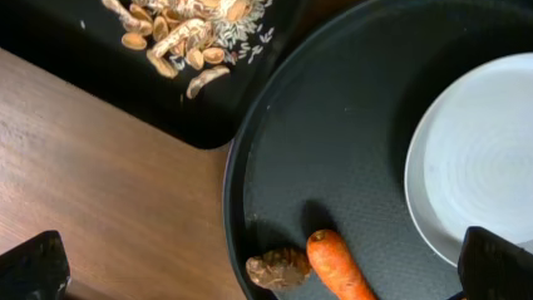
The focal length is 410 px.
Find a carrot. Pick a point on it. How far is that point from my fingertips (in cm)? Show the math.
Where the fingertips would meet: pixel (262, 253), depth ≈ 9.5 cm
Carrot: pixel (331, 259), depth ≈ 32.5 cm
Forward = object depth - fingertip depth = 32.5 - 9.5 = 23.0 cm
Right of the fingertips ≈ 5.3 cm
Down from the fingertips ≈ 8.6 cm
Distance = √(forward² + right² + down²) = √(23.0² + 5.3² + 8.6²) = 25.1 cm
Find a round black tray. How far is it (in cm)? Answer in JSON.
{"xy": [317, 155], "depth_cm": 33.7}
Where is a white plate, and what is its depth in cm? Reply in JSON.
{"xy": [526, 163], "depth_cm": 33.6}
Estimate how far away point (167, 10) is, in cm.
31.2
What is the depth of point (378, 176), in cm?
34.0
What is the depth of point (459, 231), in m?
0.347
